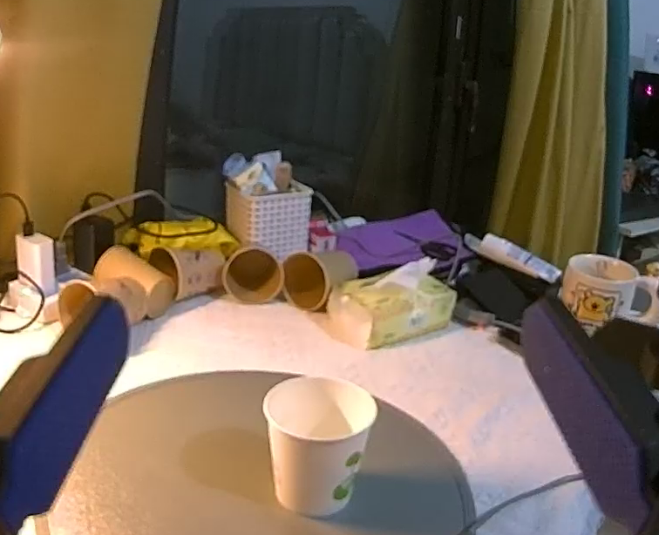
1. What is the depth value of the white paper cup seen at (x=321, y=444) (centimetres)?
~30.9 centimetres.
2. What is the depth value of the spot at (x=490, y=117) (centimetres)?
~124.0 centimetres.
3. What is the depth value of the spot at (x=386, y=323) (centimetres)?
~57.2 centimetres.
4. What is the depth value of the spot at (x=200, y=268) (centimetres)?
~63.3 centimetres.
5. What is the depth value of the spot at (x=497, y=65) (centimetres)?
~120.1 centimetres.
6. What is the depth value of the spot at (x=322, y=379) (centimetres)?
~37.2 centimetres.
